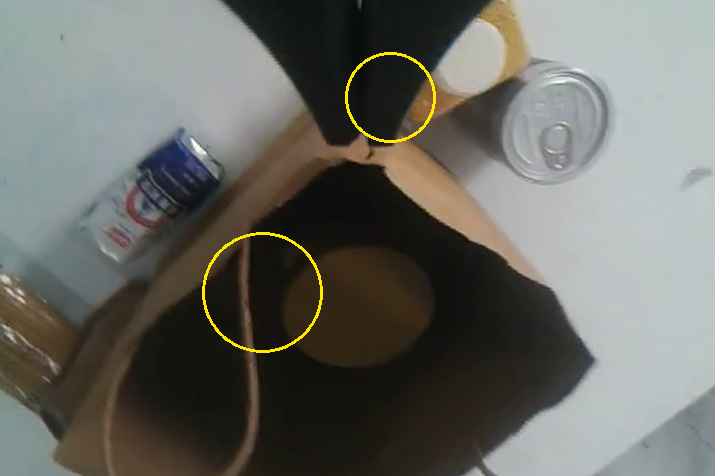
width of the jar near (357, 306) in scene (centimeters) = 9.3
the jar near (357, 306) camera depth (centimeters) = 39.4
